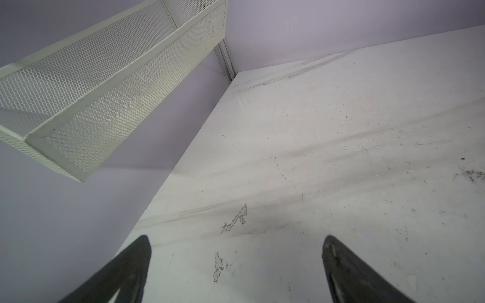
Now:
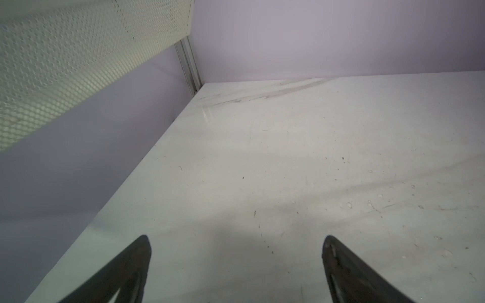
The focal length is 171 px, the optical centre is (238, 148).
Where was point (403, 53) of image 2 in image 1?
[427, 14]
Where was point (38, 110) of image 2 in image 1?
[157, 96]
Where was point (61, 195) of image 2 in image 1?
[153, 155]
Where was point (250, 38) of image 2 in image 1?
[273, 27]
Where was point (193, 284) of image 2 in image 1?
[235, 196]
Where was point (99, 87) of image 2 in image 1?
[178, 82]
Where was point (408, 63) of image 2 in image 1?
[435, 23]
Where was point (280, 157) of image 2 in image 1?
[296, 122]
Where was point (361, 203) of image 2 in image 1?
[354, 146]
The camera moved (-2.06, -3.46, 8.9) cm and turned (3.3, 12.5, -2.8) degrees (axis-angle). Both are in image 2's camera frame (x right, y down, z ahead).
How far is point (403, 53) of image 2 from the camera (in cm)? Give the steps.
Match in image 1: (427, 14)
Lens distortion: small, but non-square pixels can throw off triangulation
Depth ≈ 33.1 cm
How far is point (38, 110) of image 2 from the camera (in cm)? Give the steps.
Match in image 1: (157, 96)
Lens distortion: small
Corrected for the turn = (157, 96) rotated by (-3.3, -12.5, 2.8) degrees = (110, 95)
Disparity in x = 110 − 38 = 72 px
Pixels from centre = 110 − 238 = -128 px
Depth = (focal length × move right − pixels from centre × move ahead) ÷ disparity = (171 × (-2.06) − (-128) × 8.9) ÷ 72 = (-352.26 − (-1139.2)) ÷ 72 = 786.94 ÷ 72 = 10.9 cm
